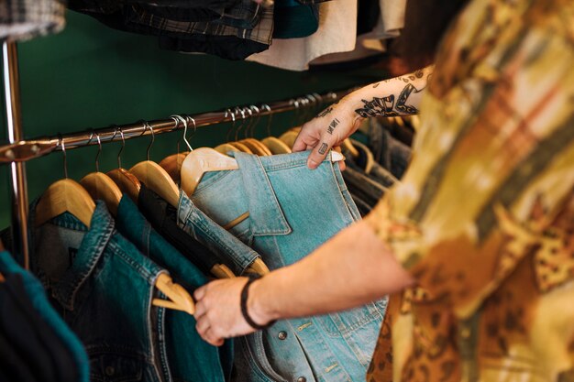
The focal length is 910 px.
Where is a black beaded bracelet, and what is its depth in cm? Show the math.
Position in the image: (245, 304)
Opposite edges: (248, 275), (256, 329)
Size in the image = √((256 − 248)² + (329 − 275)²) = 55 px
Physical size ≈ 6.5 cm
Depth = focal length × physical size ÷ size in the image = 910 × 6.5 ÷ 55 = 107.5 cm
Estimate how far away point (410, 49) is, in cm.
99.3
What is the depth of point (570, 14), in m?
0.88
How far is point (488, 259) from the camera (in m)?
0.92
